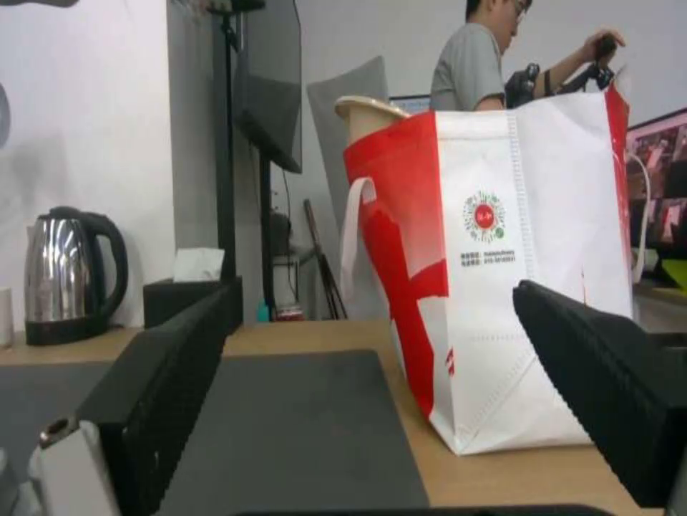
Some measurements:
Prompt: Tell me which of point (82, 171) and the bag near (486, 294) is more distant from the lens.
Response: Point (82, 171).

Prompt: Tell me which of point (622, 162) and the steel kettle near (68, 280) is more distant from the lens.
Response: The steel kettle near (68, 280).

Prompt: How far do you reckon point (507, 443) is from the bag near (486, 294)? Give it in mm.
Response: ~127 mm.

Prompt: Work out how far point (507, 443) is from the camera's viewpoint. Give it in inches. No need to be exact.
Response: ~15 in.

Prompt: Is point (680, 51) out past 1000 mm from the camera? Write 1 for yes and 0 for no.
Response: 1

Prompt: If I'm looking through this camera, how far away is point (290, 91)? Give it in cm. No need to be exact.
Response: ~148 cm.

